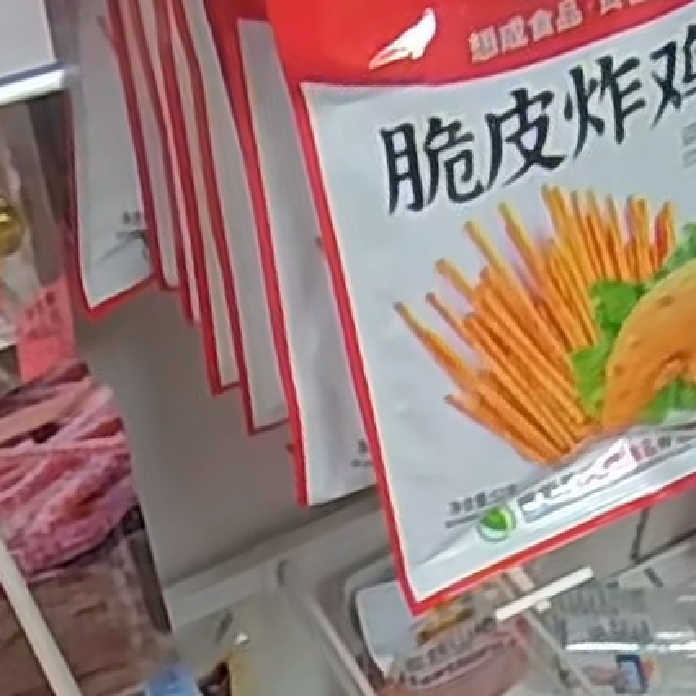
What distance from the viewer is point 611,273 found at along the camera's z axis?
0.385m

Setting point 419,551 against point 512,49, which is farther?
point 419,551

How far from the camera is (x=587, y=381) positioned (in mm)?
403

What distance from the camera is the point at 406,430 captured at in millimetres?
402

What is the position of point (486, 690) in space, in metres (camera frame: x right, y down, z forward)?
(0.114, 0.282, 1.052)

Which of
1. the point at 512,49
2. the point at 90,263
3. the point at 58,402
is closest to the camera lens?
the point at 512,49

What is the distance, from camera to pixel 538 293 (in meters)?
0.378

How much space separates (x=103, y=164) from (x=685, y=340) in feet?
0.760

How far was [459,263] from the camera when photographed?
36.4cm

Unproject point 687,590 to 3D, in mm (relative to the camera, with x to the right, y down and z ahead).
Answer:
(333, 238, 1255)

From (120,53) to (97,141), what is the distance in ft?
0.128

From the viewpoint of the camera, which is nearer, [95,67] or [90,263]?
[95,67]

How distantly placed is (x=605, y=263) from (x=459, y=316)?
1.85 inches

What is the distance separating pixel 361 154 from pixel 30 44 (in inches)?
5.43

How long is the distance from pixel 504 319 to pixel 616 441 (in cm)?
8.6

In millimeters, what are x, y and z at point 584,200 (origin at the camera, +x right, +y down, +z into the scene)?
(67, -42, 366)

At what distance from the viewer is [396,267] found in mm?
363

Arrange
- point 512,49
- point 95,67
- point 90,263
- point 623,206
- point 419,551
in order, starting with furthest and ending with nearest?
point 90,263, point 95,67, point 419,551, point 623,206, point 512,49

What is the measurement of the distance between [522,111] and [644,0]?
45mm

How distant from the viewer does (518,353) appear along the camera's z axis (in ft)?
1.272

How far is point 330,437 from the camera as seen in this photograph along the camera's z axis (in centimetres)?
43.8

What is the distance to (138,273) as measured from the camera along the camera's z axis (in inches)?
21.36

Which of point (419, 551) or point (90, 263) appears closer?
point (419, 551)
